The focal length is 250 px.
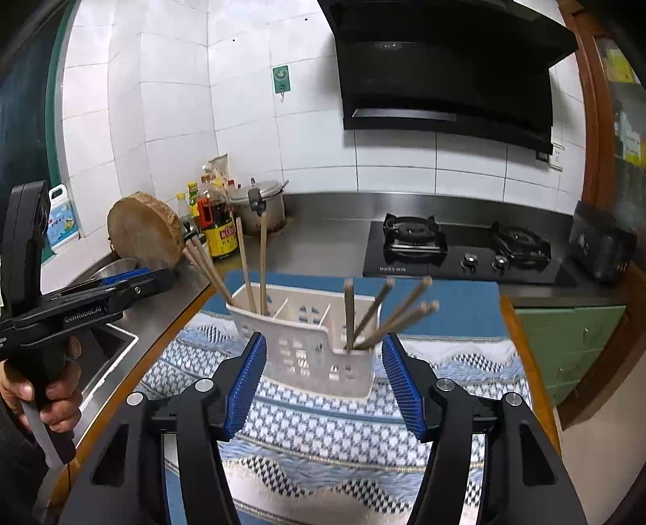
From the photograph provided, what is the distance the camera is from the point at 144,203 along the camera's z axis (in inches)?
23.26

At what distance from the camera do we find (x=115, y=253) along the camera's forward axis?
2.435 ft

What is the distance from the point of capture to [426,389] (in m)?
0.079

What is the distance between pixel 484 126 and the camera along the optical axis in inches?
26.26

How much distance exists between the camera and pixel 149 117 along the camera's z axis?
59.6 centimetres

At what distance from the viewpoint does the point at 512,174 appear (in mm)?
767

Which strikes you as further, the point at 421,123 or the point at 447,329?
the point at 421,123

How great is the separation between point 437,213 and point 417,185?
0.143 metres

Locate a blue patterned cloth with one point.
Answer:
(323, 424)

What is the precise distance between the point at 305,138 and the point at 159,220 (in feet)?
2.180

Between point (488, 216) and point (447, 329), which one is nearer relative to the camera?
point (447, 329)

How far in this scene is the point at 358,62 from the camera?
64.8cm

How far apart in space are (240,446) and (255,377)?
0.267 meters

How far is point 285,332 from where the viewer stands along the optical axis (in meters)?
0.284

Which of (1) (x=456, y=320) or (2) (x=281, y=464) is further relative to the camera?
(1) (x=456, y=320)

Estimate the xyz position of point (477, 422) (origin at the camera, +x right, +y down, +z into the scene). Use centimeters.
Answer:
(5.3, 5.1, 6.2)

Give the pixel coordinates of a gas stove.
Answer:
(464, 250)

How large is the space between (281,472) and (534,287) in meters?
0.754

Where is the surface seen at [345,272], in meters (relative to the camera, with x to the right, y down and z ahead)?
(0.065, -0.006, 0.681)
